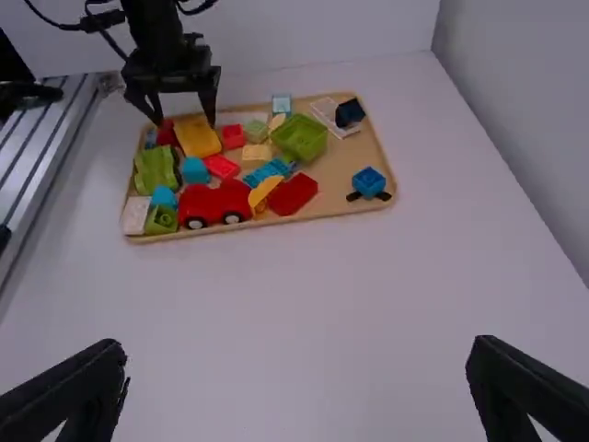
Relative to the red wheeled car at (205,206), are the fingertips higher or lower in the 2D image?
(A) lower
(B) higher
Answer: A
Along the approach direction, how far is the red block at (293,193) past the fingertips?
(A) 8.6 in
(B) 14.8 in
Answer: B
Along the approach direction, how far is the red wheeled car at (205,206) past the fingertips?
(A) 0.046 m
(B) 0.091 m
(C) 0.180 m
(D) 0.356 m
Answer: D
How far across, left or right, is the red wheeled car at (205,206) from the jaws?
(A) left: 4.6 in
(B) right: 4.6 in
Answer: A
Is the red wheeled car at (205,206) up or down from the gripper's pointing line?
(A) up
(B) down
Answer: B
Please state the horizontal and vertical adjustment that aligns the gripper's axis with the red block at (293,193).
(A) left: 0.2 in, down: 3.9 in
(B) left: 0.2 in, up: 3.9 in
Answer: A
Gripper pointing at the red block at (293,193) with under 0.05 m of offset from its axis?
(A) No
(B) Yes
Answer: A
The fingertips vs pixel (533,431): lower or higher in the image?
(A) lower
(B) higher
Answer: B
